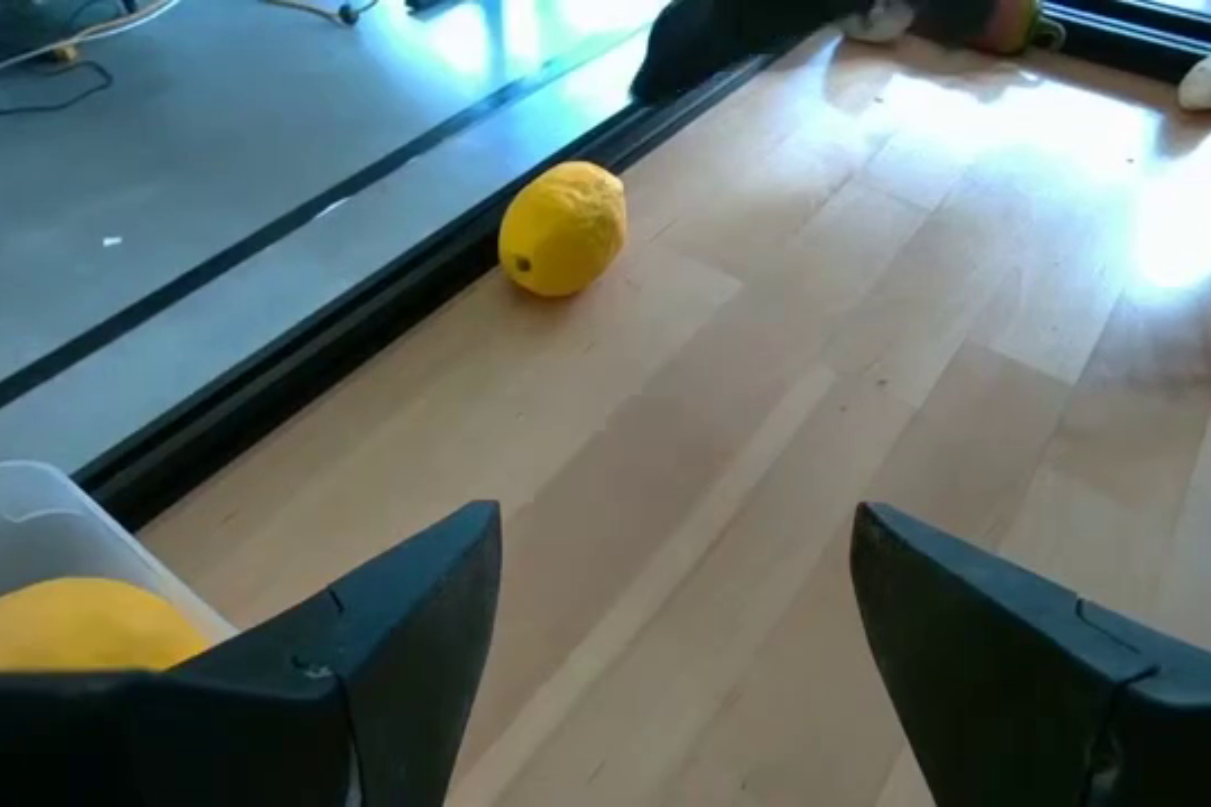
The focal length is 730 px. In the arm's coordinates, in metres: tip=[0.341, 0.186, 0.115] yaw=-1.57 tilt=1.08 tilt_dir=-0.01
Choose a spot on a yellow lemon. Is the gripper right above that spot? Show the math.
Yellow lemon: at (564, 225)
Spot straight below the gripper: (648, 774)
Offset right in the image ~ -0.030 m
Offset up in the image ~ 0.198 m
Image right, in the arm's axes = (cos(yaw), sin(yaw)) = (cos(-1.57), sin(-1.57)) = (0.001, -1.000)
Image up, in the arm's axes = (-sin(yaw), cos(yaw)) = (1.000, 0.001)
Move = offset right * image right + offset up * image up = -0.030 * (0.001, -1.000) + 0.198 * (1.000, 0.001) = (0.198, 0.030) m
Goal = tip + move = (0.341, 0.186) + (0.198, 0.030) = (0.539, 0.216) m
Distance to move = sqrt(0.198**2 + 0.030**2) = 0.200 m
Lined up (within 0.02 m)? 0.200 >= 0.02, so no
